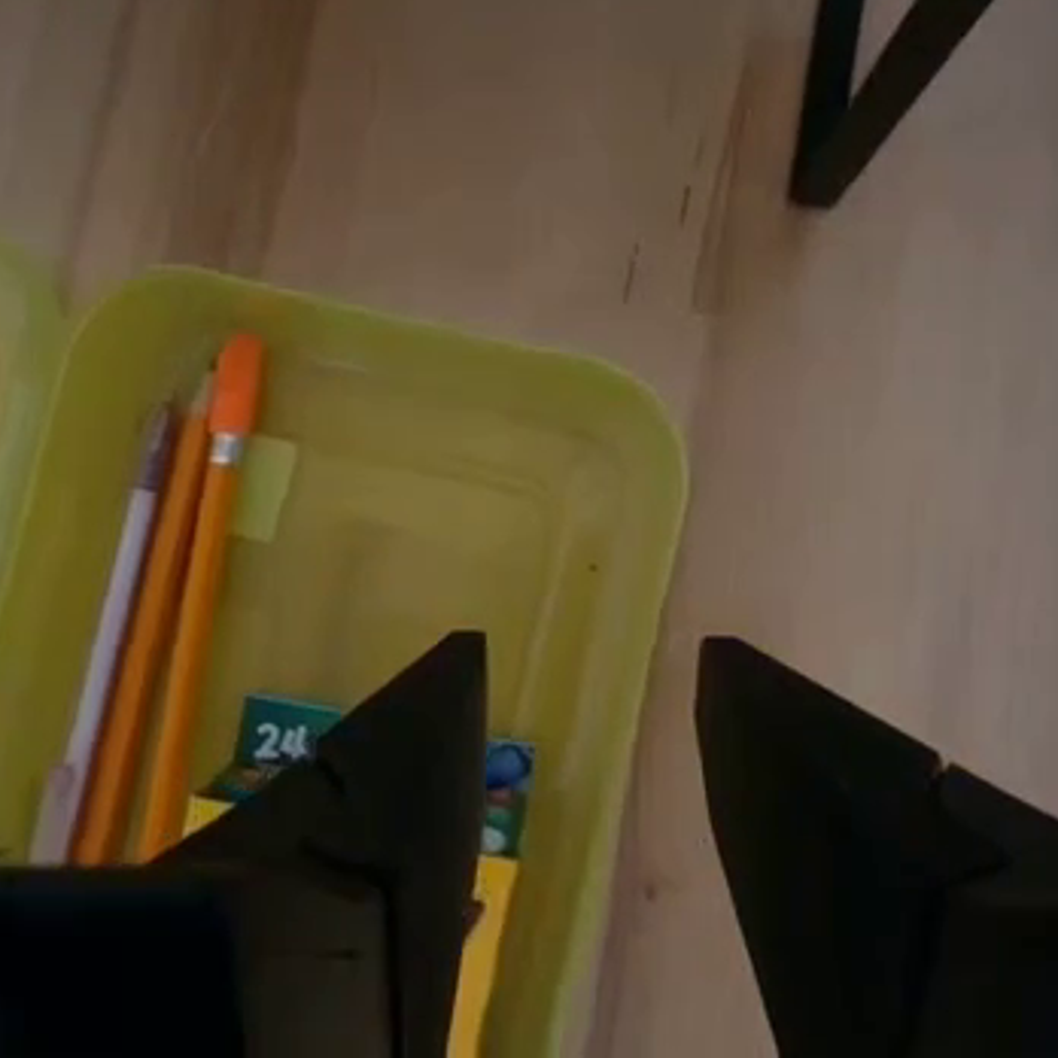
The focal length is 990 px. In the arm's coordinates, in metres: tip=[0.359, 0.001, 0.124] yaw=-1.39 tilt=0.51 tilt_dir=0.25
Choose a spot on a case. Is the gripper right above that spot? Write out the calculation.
Case: at (636, 484)
Going straight down, the gripper lands at: (584, 685)
Error right in the image: about 0.014 m
Error up in the image: about 0.048 m
Image right, in the arm's axes = (cos(yaw), sin(yaw)) = (cos(-1.39), sin(-1.39)) = (0.180, -0.984)
Image up, in the arm's axes = (-sin(yaw), cos(yaw)) = (0.984, 0.180)
Move = error right * image right + error up * image up = 0.014 * (0.180, -0.984) + 0.048 * (0.984, 0.180) = (0.050, -0.005) m
Goal = tip + move = (0.359, 0.001) + (0.050, -0.005) = (0.409, -0.004) m
Length of the move = sqrt(0.050^2 + (-0.005)^2) = 0.050 m
Lined up (within 0.02 m)? 0.050 >= 0.02, so no
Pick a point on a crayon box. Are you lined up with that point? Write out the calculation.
Crayon box: at (269, 725)
Going straight down, the gripper lands at: (584, 685)
Error right in the image: about -0.075 m
Error up in the image: about -0.010 m
Image right, in the arm's axes = (cos(yaw), sin(yaw)) = (cos(-1.39), sin(-1.39)) = (0.180, -0.984)
Image up, in the arm's axes = (-sin(yaw), cos(yaw)) = (0.984, 0.180)
Move = error right * image right + error up * image up = -0.075 * (0.180, -0.984) + (-0.010) * (0.984, 0.180) = (-0.023, 0.072) m
Goal = tip + move = (0.359, 0.001) + (-0.023, 0.072) = (0.336, 0.073) m
Length of the move = sqrt((-0.023)^2 + 0.072^2) = 0.076 m
Lined up (within 0.02 m)? 0.076 >= 0.02, so no
